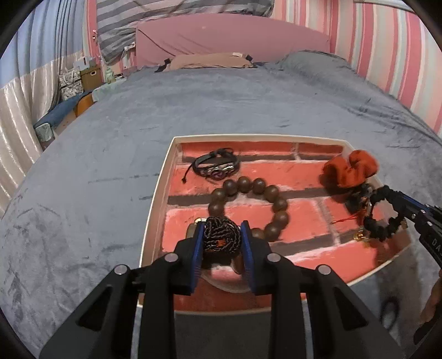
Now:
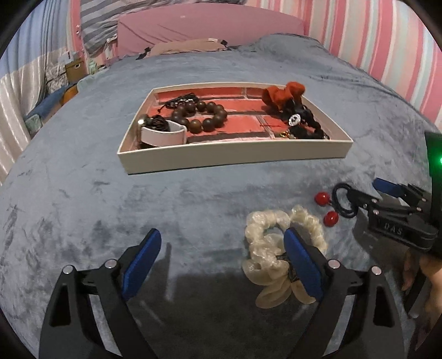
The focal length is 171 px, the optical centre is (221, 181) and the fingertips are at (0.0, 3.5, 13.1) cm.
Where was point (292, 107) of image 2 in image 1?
[361, 191]
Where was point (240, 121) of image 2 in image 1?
[298, 214]
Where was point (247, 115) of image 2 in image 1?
[306, 199]
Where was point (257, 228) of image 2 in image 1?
out of view
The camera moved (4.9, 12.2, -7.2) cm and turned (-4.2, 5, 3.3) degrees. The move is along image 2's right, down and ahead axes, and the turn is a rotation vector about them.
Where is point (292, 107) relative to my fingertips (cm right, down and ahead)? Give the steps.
Same point in image 1: (361, 191)
Lens distortion: too large to triangulate
Estimated depth ≈ 26.2 cm
Right of the camera ≈ 12.6 cm
Down from the camera ≈ -13.0 cm
Offset = (right, down, depth) - fingertips = (12.6, -13.0, 26.2) - (0.0, 3.5, 13.1) = (12.6, -16.5, 13.1) cm
If I closed now, would that point be between the fingertips? no
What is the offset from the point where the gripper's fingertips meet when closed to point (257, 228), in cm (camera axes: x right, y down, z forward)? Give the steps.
Same point in image 1: out of view, so can't triangulate
Estimated depth ≈ 11.7 cm
Right of the camera ≈ 2.6 cm
Down from the camera ≈ 3.4 cm
Offset = (right, down, depth) - fingertips = (2.6, 3.4, 11.7) - (0.0, 3.5, 13.1) = (2.6, -0.1, -1.4) cm
If I closed now, would that point be between the fingertips? maybe
